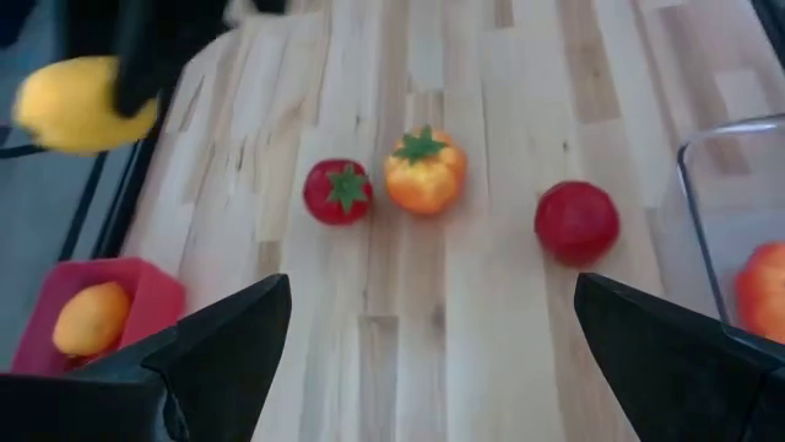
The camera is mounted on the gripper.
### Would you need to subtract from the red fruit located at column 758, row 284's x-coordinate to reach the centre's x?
yes

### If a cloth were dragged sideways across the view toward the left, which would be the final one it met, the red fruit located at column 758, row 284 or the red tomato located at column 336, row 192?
the red tomato

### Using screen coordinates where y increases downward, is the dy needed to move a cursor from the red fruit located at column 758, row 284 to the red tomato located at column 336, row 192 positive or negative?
negative

